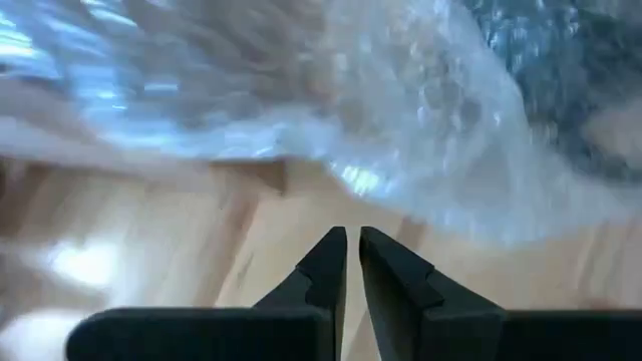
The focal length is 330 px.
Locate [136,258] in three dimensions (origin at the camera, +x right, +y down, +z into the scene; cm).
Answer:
(-13.7, 5.5, 23.7)

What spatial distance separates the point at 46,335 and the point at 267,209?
0.191 m

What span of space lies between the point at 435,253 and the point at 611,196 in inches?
4.02

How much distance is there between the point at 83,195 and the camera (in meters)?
0.260

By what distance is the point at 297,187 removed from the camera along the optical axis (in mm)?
221

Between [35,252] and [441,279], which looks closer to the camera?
[441,279]

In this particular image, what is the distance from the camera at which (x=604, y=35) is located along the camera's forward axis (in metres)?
0.195

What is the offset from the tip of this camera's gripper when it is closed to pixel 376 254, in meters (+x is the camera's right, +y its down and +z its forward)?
(0.003, -0.001, -0.026)

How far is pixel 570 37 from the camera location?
19.9 cm

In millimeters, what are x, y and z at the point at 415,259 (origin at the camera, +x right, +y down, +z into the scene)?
(22, 18, 79)

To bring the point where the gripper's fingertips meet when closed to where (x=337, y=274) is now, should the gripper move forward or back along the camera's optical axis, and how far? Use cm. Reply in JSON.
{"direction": "back", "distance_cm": 3.9}

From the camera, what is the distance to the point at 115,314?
0.113 feet

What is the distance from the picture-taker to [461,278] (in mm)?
187

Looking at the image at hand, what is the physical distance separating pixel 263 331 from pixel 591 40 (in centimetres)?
25.6

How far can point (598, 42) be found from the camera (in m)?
0.195

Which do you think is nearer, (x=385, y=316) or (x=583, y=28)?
(x=385, y=316)

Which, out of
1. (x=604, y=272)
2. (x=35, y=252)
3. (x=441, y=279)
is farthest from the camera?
(x=35, y=252)

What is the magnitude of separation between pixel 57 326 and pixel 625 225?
1.233 feet

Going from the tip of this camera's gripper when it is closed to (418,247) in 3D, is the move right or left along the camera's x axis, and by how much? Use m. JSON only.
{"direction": "right", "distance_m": 0.047}

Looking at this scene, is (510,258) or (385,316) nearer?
(385,316)

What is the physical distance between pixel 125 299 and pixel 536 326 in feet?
0.868

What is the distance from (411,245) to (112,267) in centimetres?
21.6

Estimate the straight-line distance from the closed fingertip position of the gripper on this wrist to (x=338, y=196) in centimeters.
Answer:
10.4

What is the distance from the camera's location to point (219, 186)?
0.233 meters

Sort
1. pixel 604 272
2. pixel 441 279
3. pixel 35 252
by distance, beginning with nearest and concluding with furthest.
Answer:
pixel 441 279 < pixel 604 272 < pixel 35 252

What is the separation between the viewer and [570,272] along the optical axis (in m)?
0.176

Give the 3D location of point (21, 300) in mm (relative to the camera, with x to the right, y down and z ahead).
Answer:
(-232, 90, 247)
